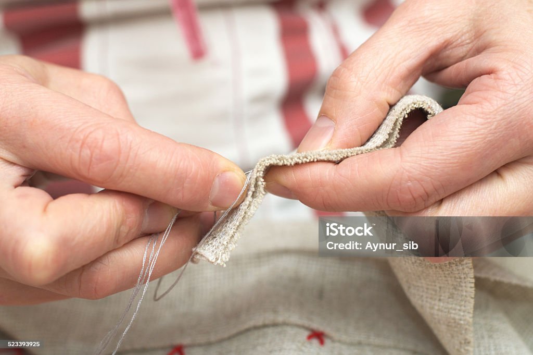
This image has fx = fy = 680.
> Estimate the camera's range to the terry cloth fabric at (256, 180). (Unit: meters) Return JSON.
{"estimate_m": 0.23}
